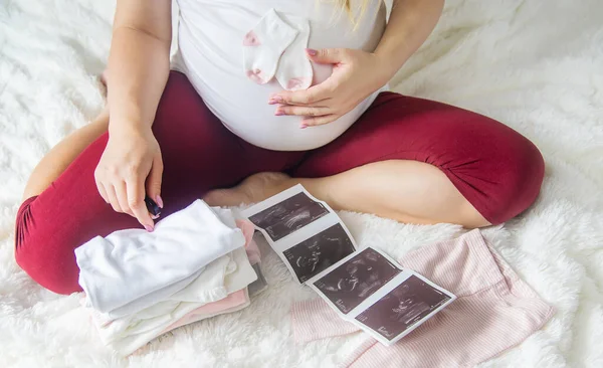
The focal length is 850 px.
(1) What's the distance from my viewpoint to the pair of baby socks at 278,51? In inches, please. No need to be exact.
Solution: Approximately 43 inches.
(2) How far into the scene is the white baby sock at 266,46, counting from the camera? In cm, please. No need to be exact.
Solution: About 109 centimetres from the camera.
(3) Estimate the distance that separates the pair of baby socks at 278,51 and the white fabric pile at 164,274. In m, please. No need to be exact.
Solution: roughly 0.32 metres
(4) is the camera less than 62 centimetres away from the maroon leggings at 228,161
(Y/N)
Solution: N
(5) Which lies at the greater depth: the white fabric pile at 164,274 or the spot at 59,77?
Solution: The farther one is the spot at 59,77.
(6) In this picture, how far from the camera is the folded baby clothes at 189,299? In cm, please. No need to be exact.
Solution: Maybe 102 centimetres.
